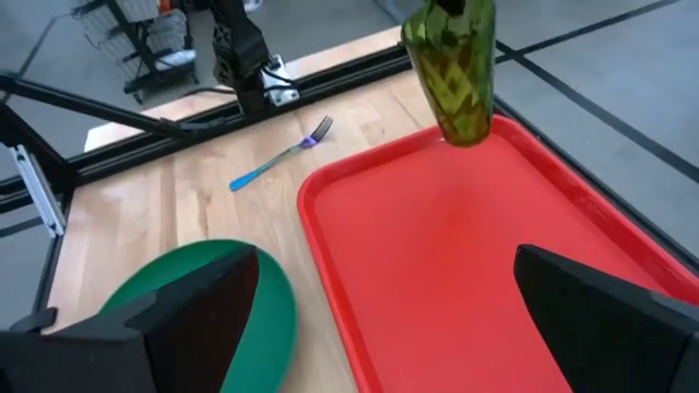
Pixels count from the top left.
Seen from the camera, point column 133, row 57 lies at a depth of 94.2 inches.
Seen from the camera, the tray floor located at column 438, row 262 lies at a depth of 16.8 inches.
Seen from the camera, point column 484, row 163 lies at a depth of 20.4 inches.
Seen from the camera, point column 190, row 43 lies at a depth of 108.8 inches.
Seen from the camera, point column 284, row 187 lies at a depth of 21.7 inches.
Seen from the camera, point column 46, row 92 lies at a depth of 20.3 inches.
